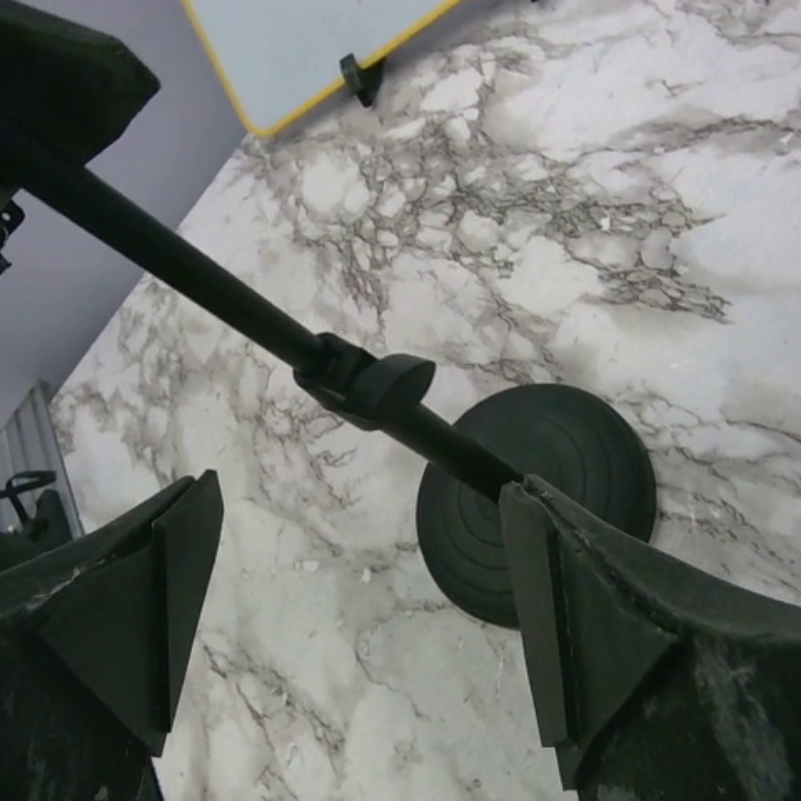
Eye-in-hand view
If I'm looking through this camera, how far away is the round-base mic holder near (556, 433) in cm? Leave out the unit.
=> 29.1
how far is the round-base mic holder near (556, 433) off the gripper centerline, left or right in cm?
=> right: 8.1
